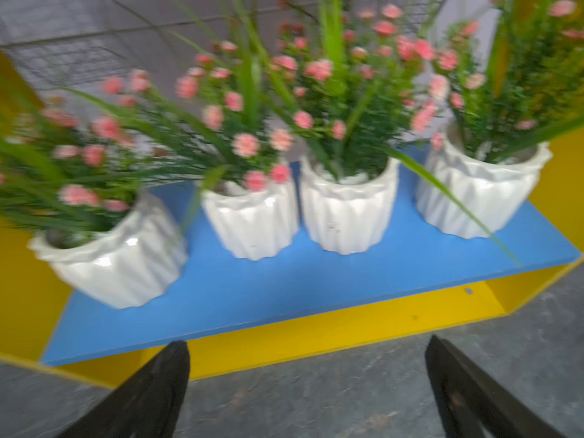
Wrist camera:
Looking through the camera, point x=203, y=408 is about 304 millimetres away.
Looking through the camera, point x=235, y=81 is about 163 millimetres away.
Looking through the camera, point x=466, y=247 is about 235 millimetres away.
